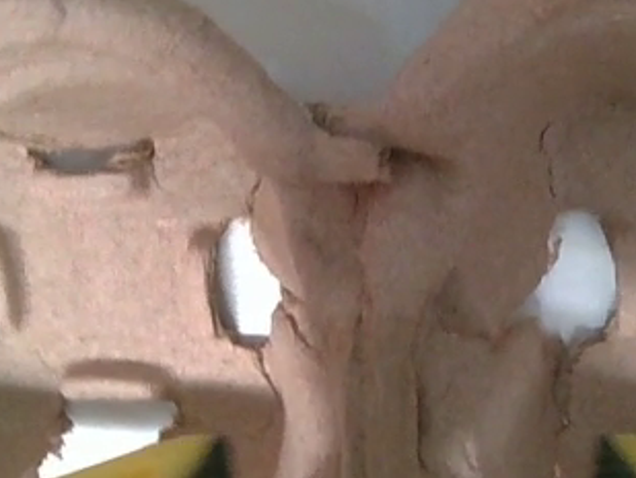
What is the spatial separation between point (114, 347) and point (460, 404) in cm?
7.1

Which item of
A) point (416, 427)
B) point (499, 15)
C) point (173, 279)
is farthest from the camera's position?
point (173, 279)

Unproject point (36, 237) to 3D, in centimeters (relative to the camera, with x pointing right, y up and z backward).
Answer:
(-4.9, 0.0, -14.7)

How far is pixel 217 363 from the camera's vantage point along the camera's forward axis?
0.482ft

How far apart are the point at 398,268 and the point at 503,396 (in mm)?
32

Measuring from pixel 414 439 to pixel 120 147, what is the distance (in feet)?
0.229

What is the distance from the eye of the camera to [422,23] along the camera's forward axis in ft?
0.400

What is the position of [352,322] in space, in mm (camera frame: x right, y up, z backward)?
(4, -10, -96)

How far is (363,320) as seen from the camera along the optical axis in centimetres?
9.5

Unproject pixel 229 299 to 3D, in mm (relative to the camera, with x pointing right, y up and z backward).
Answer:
(-15, -10, -143)

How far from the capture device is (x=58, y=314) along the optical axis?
0.496 ft

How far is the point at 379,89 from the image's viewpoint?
12.6 centimetres

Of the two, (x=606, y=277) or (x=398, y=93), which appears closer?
(x=398, y=93)

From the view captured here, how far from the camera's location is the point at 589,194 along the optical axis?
0.123 meters

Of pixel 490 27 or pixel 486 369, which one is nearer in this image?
pixel 490 27

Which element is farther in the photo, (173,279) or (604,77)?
(173,279)

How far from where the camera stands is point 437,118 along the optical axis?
0.280 ft

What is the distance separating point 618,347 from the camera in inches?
5.10

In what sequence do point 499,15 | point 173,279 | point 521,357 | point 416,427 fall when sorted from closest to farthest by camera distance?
point 499,15 → point 416,427 → point 521,357 → point 173,279

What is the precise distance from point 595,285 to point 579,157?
22mm

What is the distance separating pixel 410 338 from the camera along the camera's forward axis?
0.313 feet

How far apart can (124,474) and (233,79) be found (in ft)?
0.135
